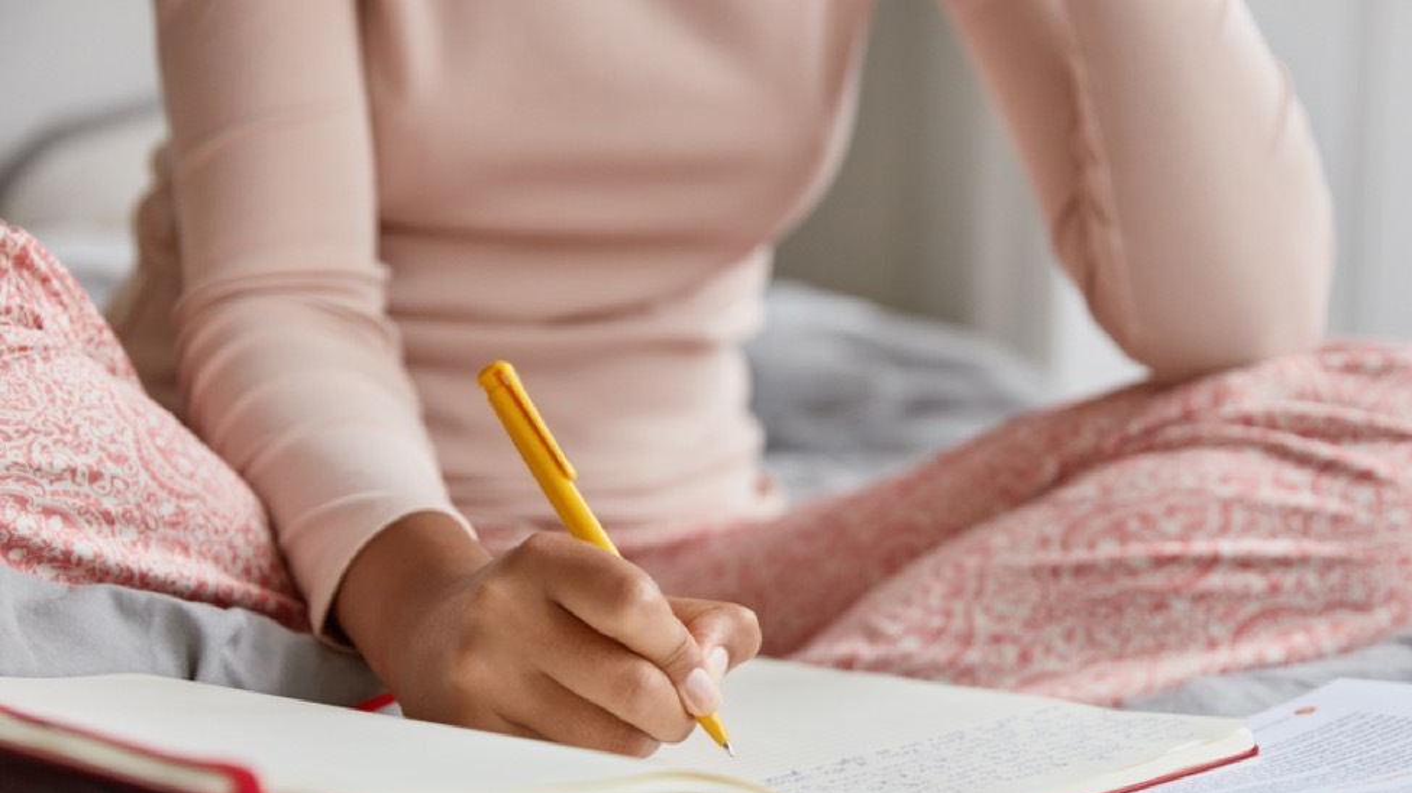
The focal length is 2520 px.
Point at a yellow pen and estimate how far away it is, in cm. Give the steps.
Location: (556, 476)
Edge pixels: (487, 365), (730, 754)
Span in pixels = sqrt((730 - 487)**2 + (754 - 365)**2) = 459 px
Real span ~ 13.4 cm
Depth = focal length * real span / span in pixels = 2520 * 13.4 / 459 = 73.6 cm
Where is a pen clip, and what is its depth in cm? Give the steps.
Location: (524, 408)
Edge pixels: (488, 363), (572, 478)
Span in pixels = sqrt((572 - 488)**2 + (478 - 363)**2) = 142 px
Real span ~ 4.1 cm
Depth = focal length * real span / span in pixels = 2520 * 4.1 / 142 = 72.8 cm
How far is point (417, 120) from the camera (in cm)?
104.4
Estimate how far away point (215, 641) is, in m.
0.78
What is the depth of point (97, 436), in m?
0.80
